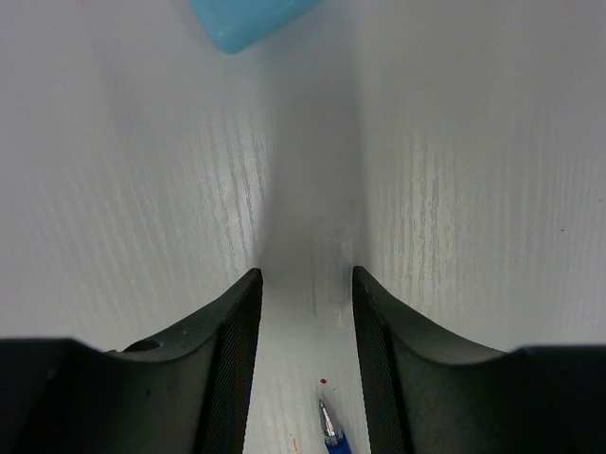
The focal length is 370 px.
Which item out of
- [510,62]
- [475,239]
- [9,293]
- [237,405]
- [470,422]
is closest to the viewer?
[470,422]

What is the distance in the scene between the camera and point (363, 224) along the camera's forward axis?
14.2 centimetres

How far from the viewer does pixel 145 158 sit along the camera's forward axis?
0.138m

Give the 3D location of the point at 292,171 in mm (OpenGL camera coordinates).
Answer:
(-6, 21, -137)

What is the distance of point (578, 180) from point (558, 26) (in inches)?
2.06

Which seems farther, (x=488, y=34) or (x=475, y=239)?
(x=475, y=239)

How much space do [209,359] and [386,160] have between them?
0.301 ft

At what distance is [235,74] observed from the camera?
0.412 feet

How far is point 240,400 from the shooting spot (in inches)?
4.02

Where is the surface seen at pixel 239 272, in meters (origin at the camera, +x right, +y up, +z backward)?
(-0.028, -0.018, -0.152)

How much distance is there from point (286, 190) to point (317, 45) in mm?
50

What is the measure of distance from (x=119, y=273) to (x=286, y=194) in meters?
0.080

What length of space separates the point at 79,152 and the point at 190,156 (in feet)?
0.141

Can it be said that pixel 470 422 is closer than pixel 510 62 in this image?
Yes

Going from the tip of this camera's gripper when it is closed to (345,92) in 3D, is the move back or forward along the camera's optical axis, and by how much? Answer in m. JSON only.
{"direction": "back", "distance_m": 0.023}

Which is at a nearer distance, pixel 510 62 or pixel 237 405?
pixel 237 405

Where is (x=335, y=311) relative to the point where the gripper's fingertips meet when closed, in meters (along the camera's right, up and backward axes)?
(0.013, -0.017, -0.007)

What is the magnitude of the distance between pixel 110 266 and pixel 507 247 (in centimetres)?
16.1

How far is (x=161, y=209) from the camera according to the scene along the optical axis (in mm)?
144

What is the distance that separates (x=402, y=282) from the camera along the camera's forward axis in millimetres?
150

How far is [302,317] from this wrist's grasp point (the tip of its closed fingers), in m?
0.021

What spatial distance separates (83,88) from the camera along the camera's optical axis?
0.130m

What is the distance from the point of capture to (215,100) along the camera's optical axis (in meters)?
0.129

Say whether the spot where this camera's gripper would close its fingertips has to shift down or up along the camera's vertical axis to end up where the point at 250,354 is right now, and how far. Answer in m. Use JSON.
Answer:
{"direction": "down", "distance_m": 0.021}

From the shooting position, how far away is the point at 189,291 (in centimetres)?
15.7

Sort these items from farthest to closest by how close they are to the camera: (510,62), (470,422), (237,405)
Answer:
(510,62)
(237,405)
(470,422)

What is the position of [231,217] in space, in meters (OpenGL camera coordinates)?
(-0.030, 0.004, -0.144)
